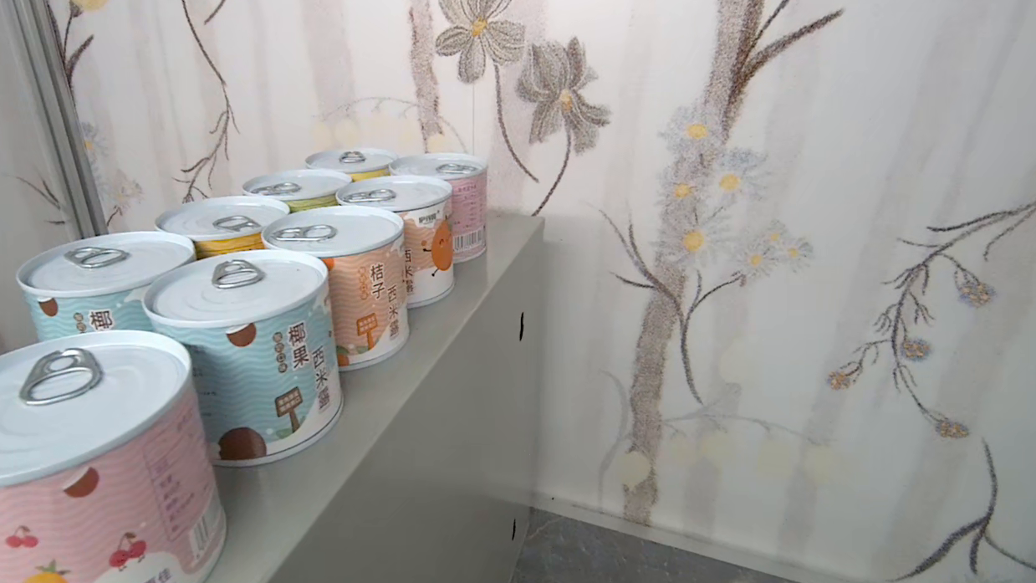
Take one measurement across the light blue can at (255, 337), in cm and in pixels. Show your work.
True size ≈ 9.2 cm
Opposite edges: (222, 255), (301, 448)
Apparent size = sqrt((301 - 222)^2 + (448 - 255)^2) = 209 px
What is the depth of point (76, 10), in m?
0.738
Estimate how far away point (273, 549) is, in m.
0.194
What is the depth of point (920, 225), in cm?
48.8
